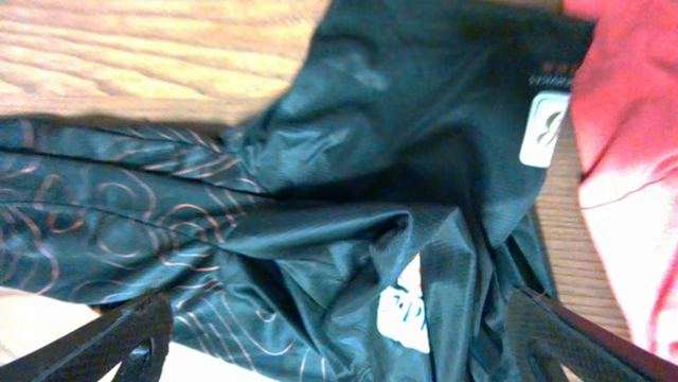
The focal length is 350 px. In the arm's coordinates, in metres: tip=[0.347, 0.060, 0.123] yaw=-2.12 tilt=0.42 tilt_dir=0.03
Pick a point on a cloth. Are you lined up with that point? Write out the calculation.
Cloth: at (271, 221)
Spot straight below the gripper: (381, 234)
Gap right in the picture ≈ -0.076 m
Gap up in the picture ≈ 0.002 m
Picture right, in the arm's axes = (cos(yaw), sin(yaw)) = (cos(-2.12), sin(-2.12)) = (-0.522, -0.853)
Picture up, in the arm's axes = (-sin(yaw), cos(yaw)) = (0.853, -0.522)
Move = gap right * picture right + gap up * picture up = -0.076 * (-0.522, -0.853) + 0.002 * (0.853, -0.522) = (0.041, 0.064) m
Target = tip + move = (0.347, 0.060) + (0.041, 0.064) = (0.388, 0.124) m
Length of the move = sqrt(0.041^2 + 0.064^2) = 0.076 m
Lined up (within 0.02 m)? 0.076 >= 0.02, so no
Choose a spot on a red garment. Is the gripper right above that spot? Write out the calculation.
Red garment: at (625, 89)
Spot straight below the gripper: (381, 234)
Gap right in the picture ≈ 0.126 m
Gap up in the picture ≈ 0.082 m
Picture right, in the arm's axes = (cos(yaw), sin(yaw)) = (cos(-2.12), sin(-2.12)) = (-0.522, -0.853)
Picture up, in the arm's axes = (-sin(yaw), cos(yaw)) = (0.853, -0.522)
Move = gap right * picture right + gap up * picture up = 0.126 * (-0.522, -0.853) + 0.082 * (0.853, -0.522) = (0.004, -0.150) m
Target = tip + move = (0.347, 0.060) + (0.004, -0.150) = (0.351, -0.090) m
Length of the move = sqrt(0.004^2 + (-0.150)^2) = 0.150 m
Lined up (within 0.02 m)? 0.150 >= 0.02, so no
